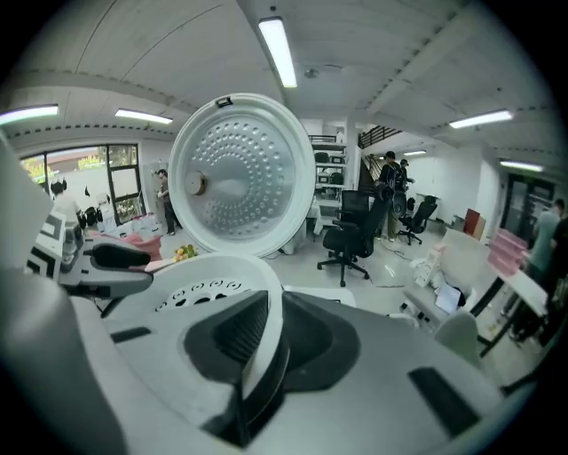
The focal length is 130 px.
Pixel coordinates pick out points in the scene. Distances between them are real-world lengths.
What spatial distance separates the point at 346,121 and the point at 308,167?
3621 millimetres

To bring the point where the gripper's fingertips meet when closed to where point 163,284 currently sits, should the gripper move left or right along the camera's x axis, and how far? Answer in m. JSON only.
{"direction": "left", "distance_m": 0.155}

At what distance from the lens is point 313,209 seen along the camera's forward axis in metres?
2.249

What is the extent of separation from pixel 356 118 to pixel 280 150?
12.226 ft

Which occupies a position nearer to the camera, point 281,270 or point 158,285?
point 158,285

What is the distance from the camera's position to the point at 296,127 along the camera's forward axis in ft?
0.474

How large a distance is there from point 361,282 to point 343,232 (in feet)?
2.150

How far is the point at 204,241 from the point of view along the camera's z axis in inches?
9.27

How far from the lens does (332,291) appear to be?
0.412m

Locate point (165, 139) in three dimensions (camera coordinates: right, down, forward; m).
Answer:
(-3.381, -2.707, 2.980)

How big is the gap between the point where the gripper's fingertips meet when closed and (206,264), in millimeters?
102

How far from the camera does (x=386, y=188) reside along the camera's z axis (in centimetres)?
107.9

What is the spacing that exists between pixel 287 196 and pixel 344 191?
7.640 feet

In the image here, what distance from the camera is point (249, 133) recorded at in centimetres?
17.1

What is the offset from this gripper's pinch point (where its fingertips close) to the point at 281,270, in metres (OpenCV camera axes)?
(0.089, 0.518, 1.595)

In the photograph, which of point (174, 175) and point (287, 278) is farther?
point (287, 278)

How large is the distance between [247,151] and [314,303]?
0.203 meters

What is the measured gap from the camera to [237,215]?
0.709 ft

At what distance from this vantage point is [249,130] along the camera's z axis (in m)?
0.169

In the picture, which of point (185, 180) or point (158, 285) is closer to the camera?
point (158, 285)

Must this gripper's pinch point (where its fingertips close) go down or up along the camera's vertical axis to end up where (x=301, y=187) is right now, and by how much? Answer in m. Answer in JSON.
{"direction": "up", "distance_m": 0.106}

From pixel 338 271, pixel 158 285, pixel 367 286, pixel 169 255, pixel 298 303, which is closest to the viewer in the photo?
pixel 298 303

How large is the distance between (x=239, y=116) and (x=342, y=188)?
3.070m

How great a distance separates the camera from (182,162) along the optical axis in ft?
0.671

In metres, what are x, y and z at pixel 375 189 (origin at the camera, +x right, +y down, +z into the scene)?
(1.045, -0.387, 1.179)

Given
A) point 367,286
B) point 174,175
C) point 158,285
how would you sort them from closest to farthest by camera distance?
1. point 158,285
2. point 174,175
3. point 367,286

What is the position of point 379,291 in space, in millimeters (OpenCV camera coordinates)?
(1186, 742, 1217)
